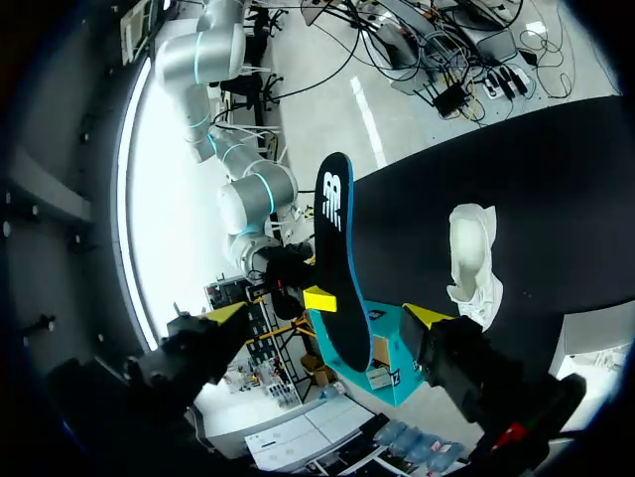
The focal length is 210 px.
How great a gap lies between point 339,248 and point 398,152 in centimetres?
135.9

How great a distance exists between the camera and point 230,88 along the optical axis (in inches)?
86.83

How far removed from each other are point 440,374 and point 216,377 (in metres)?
0.085

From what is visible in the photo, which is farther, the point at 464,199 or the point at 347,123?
the point at 347,123

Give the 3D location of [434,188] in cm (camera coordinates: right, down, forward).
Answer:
(26.2, -10.7, 43.0)

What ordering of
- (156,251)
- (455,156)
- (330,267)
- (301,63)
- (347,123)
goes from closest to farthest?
(330,267) < (455,156) < (347,123) < (301,63) < (156,251)

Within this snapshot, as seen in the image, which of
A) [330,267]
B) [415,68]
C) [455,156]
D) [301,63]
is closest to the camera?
[330,267]

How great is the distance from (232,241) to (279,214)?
9.562 feet

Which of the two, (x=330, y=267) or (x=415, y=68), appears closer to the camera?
(x=330, y=267)

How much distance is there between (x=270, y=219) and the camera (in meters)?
3.327

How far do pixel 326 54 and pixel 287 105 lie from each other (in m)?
1.033

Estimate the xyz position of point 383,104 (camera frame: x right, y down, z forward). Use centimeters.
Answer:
(45.9, -96.3, 129.7)

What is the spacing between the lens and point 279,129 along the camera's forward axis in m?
2.804

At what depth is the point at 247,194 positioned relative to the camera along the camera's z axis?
0.362 metres

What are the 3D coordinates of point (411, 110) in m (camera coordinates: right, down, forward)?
(0.596, -0.822, 1.126)

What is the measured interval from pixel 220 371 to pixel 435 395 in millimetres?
2126

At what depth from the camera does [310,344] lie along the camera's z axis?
327.5 centimetres

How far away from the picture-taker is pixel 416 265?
1.685 ft

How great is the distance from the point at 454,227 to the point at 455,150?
0.584 ft

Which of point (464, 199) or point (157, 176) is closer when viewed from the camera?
point (464, 199)

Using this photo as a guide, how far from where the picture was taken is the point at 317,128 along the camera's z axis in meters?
2.036

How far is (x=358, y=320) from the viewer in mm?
201

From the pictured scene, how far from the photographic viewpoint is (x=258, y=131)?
297.4 centimetres
